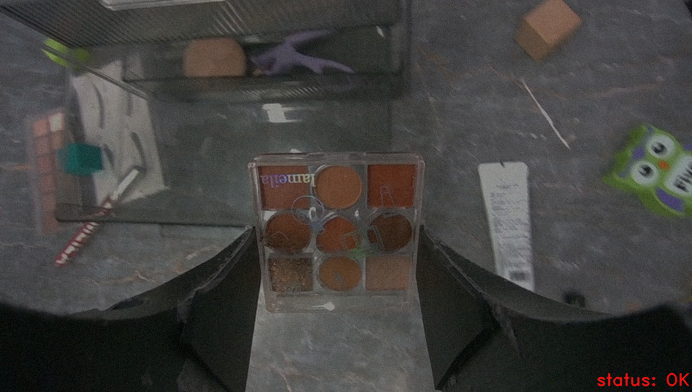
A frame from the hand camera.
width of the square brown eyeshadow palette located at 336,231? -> Measured across, the square brown eyeshadow palette located at 336,231 comes to 0.063 m.
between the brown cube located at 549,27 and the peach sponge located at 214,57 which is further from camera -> Comparing how far the brown cube located at 549,27 and the peach sponge located at 214,57 are from the camera, the farther is the peach sponge.
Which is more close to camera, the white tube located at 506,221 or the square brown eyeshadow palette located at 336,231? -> Comparing the white tube located at 506,221 with the square brown eyeshadow palette located at 336,231, the nearer to the camera is the square brown eyeshadow palette.
